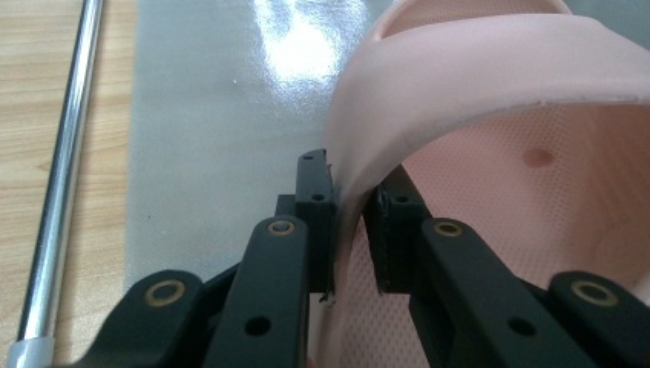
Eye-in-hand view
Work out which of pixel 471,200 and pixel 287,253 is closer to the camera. pixel 287,253
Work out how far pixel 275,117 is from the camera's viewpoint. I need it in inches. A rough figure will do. 7
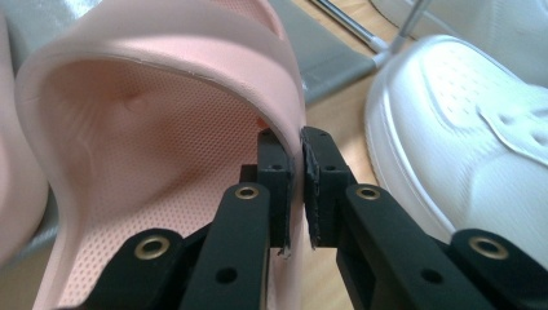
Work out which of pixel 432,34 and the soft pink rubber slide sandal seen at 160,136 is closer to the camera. soft pink rubber slide sandal seen at 160,136
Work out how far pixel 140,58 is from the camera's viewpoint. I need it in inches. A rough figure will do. 3
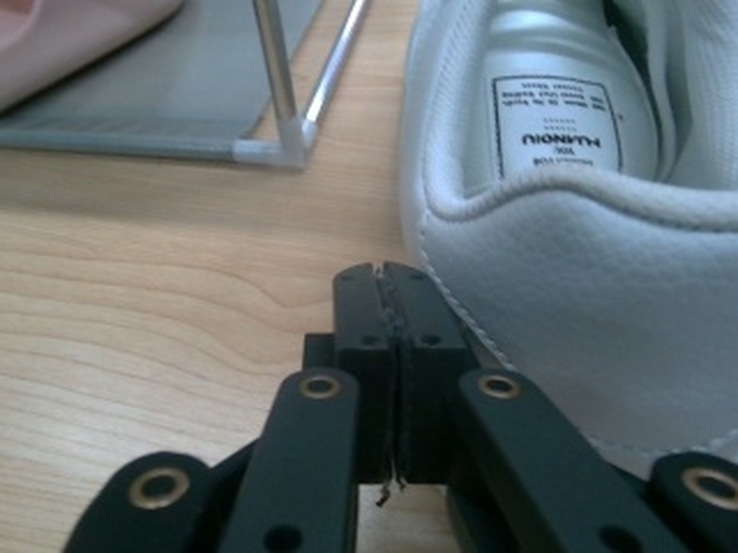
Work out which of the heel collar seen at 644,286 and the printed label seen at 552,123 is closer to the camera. heel collar
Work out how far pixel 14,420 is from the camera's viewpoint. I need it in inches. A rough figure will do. 6
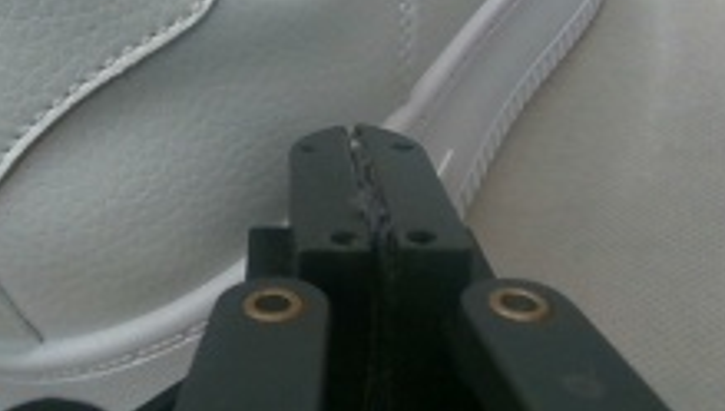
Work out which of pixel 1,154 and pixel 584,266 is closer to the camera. pixel 1,154
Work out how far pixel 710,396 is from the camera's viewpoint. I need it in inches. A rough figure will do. 4
